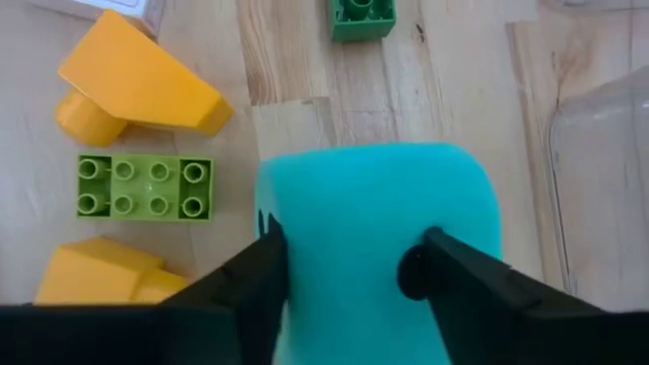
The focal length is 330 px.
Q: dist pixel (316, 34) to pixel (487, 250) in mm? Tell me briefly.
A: About 143 millimeters apart.
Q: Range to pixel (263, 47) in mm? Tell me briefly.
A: It's 181 millimeters away.
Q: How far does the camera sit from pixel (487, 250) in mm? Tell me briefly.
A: The depth is 104 millimeters.
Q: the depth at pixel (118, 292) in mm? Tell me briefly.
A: About 148 millimeters from the camera.
